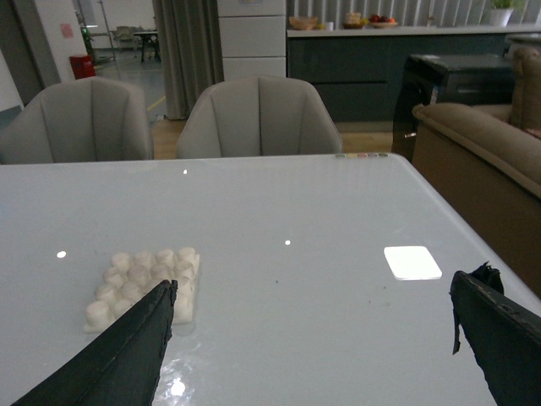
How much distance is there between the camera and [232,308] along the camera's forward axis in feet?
1.457

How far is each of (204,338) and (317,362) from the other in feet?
0.441

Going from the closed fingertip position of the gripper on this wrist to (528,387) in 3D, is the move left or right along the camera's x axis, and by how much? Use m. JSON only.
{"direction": "right", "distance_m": 0.048}

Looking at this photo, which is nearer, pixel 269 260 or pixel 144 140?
pixel 269 260

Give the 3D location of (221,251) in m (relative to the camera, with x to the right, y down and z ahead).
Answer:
(-0.080, 0.073, 0.552)

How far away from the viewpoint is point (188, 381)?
13.96 inches

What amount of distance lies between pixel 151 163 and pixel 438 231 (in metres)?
0.699

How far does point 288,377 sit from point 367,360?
0.297 feet

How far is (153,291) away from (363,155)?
88.5 cm

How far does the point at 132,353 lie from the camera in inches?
2.96

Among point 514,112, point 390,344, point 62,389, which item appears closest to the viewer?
point 62,389

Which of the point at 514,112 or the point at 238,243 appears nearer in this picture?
the point at 238,243

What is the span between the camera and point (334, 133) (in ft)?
3.147

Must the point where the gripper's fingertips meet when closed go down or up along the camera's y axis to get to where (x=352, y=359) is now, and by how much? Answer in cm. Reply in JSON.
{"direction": "down", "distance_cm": 14.8}

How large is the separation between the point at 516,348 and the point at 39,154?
1200mm

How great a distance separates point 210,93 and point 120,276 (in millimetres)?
668

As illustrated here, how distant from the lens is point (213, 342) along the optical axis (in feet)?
1.306

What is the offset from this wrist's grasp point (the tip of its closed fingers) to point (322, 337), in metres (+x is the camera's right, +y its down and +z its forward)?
(0.054, 0.134, 0.302)

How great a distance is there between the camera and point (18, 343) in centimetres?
38.5

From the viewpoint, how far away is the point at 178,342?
1.299 feet

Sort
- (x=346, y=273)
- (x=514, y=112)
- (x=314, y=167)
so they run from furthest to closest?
(x=514, y=112) → (x=314, y=167) → (x=346, y=273)

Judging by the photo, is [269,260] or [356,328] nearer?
[356,328]

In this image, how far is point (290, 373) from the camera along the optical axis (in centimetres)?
36.3

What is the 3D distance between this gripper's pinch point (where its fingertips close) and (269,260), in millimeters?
437

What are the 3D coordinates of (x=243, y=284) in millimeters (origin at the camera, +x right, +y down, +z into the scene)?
(-40, 111, 483)

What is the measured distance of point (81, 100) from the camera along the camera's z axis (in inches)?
38.75

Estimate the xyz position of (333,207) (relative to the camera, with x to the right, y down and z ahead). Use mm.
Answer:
(126, 1, 677)
